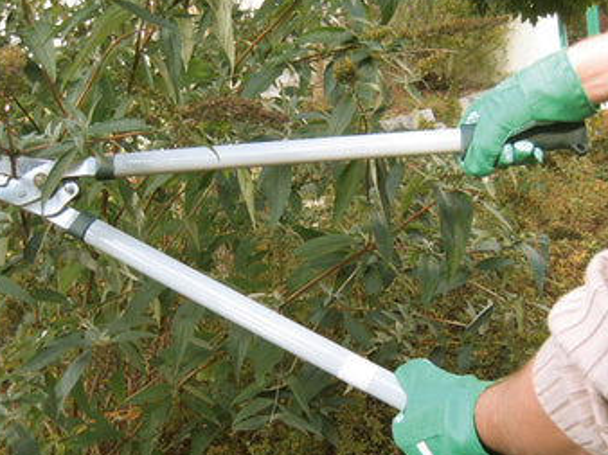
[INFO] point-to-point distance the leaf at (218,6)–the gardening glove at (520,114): 37.3 centimeters.
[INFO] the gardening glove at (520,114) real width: 9.2 centimeters.
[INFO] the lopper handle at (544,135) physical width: 3.0 centimeters.
